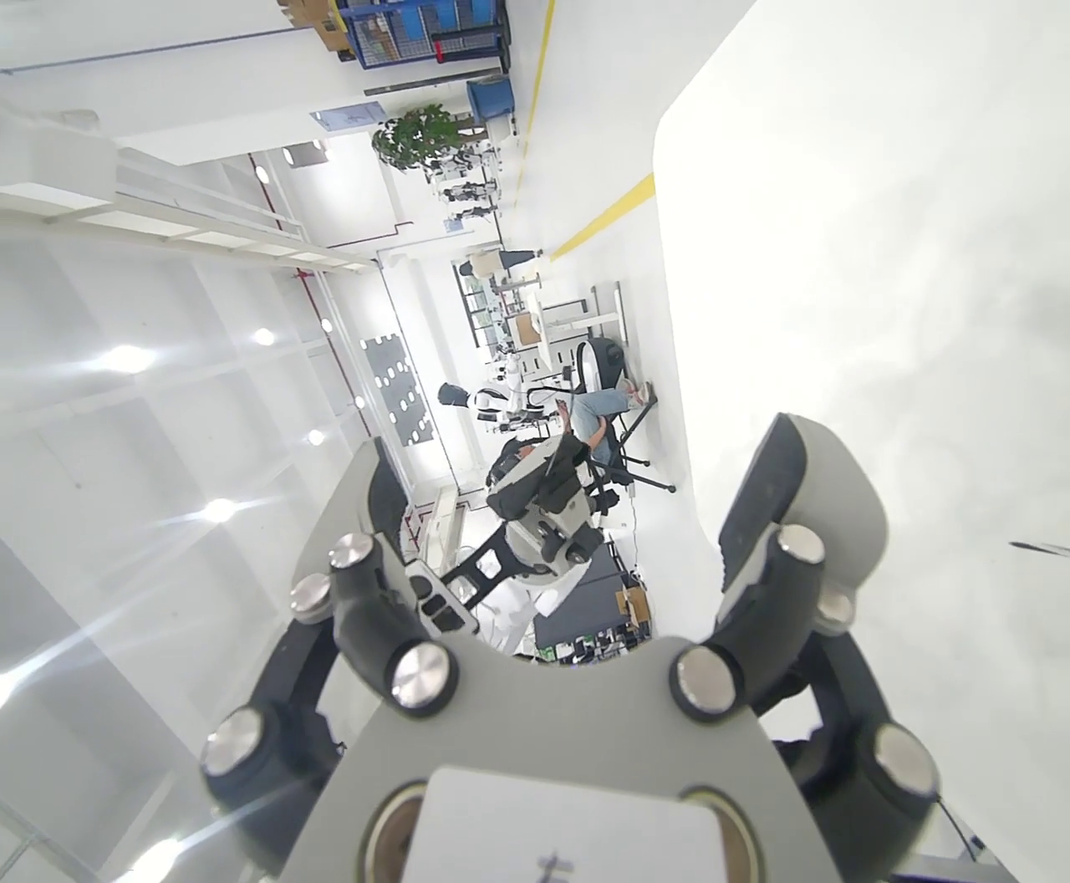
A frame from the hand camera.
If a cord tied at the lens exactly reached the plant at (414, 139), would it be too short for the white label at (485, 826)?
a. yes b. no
b
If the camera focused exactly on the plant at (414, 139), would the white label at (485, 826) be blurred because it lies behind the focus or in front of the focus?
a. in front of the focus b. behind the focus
a
